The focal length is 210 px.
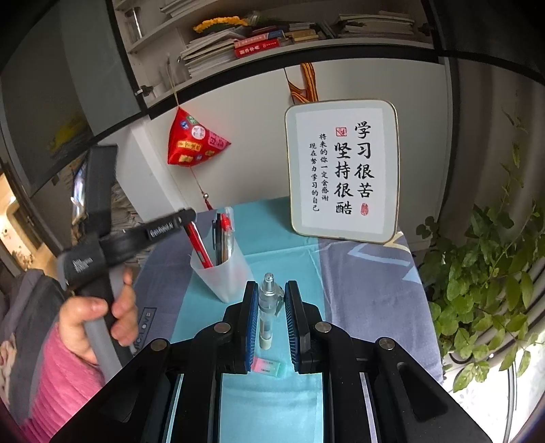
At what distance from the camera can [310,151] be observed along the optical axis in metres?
0.336

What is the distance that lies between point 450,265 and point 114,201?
1439mm

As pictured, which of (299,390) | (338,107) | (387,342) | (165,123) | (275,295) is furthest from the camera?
(165,123)

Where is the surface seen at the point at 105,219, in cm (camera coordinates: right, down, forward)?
(-12.6, -1.0, 12.3)

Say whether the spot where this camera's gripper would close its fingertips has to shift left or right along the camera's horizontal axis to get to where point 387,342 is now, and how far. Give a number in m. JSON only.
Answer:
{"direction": "right", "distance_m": 0.045}

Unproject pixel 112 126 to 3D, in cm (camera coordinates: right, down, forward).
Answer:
(-48.9, -32.9, 44.7)

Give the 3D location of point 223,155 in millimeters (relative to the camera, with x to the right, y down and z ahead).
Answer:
(-162, -261, 668)

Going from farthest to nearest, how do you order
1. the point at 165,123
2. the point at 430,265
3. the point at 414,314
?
the point at 165,123 → the point at 430,265 → the point at 414,314

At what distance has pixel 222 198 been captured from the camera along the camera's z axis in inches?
31.10

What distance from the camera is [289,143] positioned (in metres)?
0.348

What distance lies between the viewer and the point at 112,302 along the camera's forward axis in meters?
0.129

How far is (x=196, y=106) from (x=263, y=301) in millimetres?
660

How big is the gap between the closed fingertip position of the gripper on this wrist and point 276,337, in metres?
0.173

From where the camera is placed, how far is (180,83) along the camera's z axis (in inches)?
20.99

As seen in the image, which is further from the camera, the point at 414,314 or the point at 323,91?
the point at 323,91

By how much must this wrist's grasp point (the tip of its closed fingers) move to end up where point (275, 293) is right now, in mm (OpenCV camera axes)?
(2, -2, -13)

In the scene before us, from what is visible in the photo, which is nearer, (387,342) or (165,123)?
(387,342)

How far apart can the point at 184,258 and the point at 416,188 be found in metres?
0.793

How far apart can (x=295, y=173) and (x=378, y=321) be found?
27.6 cm

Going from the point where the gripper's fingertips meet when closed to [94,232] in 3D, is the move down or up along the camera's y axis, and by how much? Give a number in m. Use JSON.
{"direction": "up", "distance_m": 0.036}

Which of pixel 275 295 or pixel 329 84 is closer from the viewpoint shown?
pixel 275 295

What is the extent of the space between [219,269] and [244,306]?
18.4 centimetres

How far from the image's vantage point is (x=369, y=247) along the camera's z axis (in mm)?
330

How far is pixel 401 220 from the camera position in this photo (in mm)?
741

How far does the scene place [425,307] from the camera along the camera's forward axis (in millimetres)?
222

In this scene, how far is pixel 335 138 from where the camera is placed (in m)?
0.308

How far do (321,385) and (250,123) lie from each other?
65.7cm
